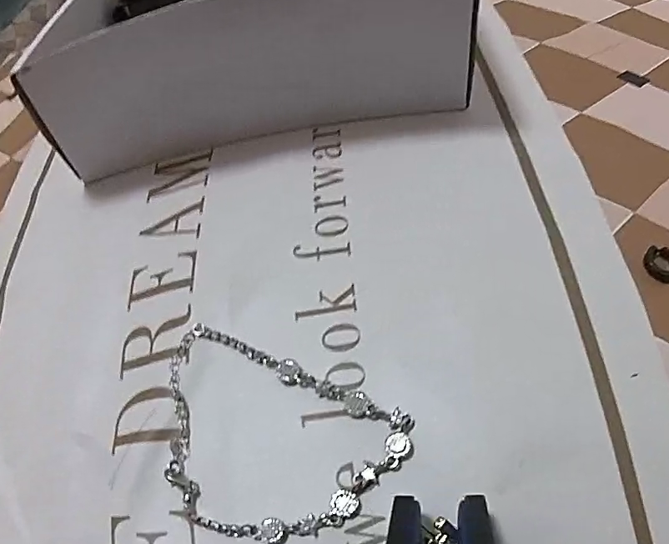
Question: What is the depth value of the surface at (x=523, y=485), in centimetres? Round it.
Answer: 12 centimetres

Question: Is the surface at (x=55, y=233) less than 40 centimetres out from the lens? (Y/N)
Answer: Y

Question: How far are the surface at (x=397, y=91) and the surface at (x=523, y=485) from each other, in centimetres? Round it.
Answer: 16 centimetres

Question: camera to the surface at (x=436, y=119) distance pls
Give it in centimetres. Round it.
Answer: 21 centimetres

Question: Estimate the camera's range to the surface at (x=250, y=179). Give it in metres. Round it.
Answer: 0.20 metres

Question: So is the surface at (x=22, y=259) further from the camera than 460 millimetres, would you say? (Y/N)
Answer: N

